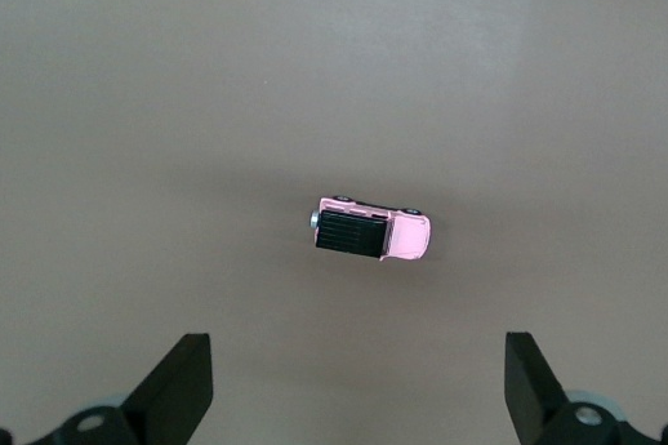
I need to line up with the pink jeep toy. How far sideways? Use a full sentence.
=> In the left-right direction, the pink jeep toy is displaced from the claw by 3.2 cm to the left.
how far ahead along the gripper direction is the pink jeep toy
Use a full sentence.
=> The forward offset of the pink jeep toy from the gripper's fingertips along the approach axis is 36.2 cm.
